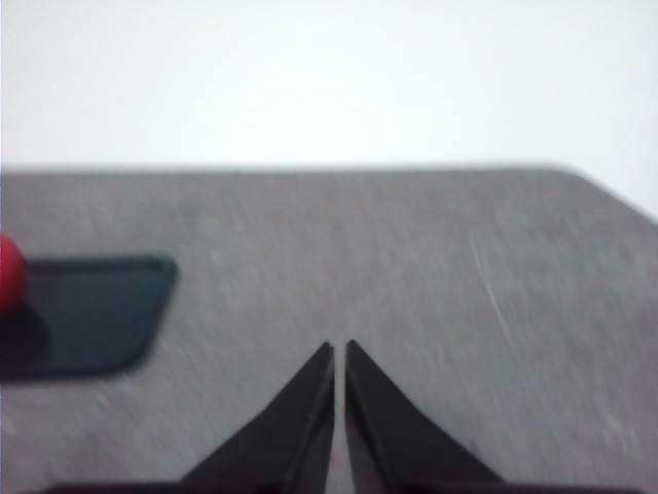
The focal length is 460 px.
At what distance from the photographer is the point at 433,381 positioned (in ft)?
1.13

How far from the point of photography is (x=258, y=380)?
0.34 metres

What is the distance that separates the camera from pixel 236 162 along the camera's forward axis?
72.3cm

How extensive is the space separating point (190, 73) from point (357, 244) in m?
0.36

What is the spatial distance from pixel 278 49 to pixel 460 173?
1.115 ft

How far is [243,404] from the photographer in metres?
0.32

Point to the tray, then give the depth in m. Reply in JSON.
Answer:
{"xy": [86, 314], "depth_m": 0.389}

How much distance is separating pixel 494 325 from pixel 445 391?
0.10 m

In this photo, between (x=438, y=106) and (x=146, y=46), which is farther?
(x=438, y=106)

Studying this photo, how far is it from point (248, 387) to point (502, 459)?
0.569 feet

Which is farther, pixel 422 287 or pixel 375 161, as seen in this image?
pixel 375 161

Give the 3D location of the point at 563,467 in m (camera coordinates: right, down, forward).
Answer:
(0.138, 0.135, 0.284)

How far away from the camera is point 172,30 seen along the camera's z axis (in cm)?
63.3

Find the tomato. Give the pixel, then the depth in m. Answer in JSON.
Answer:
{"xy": [7, 272], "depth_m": 0.358}

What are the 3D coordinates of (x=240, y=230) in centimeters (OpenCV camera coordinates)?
(-11.4, -1.8, 54.2)

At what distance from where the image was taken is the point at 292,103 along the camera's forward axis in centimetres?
69.3

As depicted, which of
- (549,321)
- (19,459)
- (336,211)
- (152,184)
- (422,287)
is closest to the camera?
(19,459)

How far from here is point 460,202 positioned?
2.125ft

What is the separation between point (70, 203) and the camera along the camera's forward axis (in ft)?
1.92
